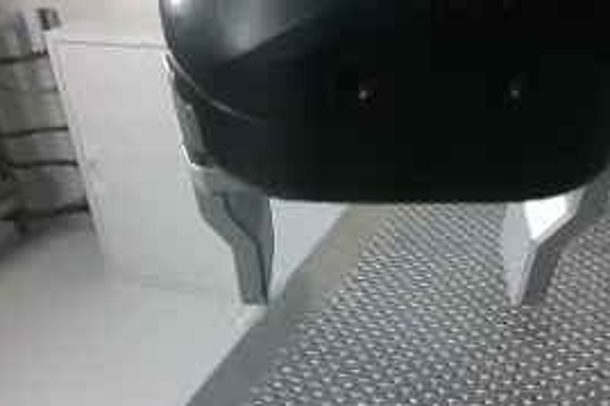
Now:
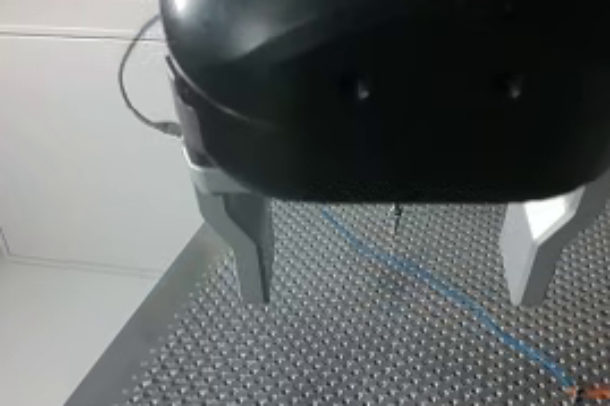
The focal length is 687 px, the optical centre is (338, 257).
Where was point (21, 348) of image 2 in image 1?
[116, 365]
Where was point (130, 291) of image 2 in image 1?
[227, 314]
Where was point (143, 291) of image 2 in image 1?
[241, 315]
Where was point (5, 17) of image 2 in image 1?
[124, 30]
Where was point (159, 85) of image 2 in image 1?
hidden
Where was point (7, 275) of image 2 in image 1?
[109, 290]
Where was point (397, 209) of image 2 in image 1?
hidden
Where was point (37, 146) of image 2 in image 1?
[146, 161]
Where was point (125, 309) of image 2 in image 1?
[221, 332]
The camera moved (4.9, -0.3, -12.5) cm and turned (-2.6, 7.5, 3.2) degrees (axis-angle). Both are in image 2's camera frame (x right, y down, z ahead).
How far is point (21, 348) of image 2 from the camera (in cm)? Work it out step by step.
In image 1: (116, 365)
Lens distortion: small
Without the rotation = (116, 365) rotated by (2.6, -7.5, -3.2) degrees = (20, 353)
Shift in y = 353 - 348 = 5 px, too small to triangulate
Estimated depth ≈ 175.8 cm
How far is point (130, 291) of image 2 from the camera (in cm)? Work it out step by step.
In image 1: (227, 314)
Lens distortion: small
Without the rotation = (227, 314) rotated by (2.6, -7.5, -3.2) degrees = (135, 293)
Shift in x = 135 - 130 = 5 px, too small to triangulate
Estimated depth ≈ 195.9 cm
